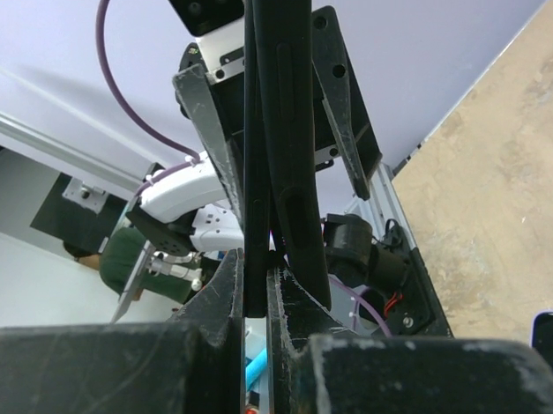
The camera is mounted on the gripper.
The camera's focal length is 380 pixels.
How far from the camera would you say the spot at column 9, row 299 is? The depth is 251.0 cm.
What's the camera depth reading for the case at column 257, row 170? Its depth is about 10.3 cm.
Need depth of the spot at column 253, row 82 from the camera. Its depth is about 9.3 cm.
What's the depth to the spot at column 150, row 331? I'd say 3.5 cm.
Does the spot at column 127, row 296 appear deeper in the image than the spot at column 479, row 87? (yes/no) yes
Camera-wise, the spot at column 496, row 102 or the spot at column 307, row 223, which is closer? The spot at column 307, row 223, by the look of it.
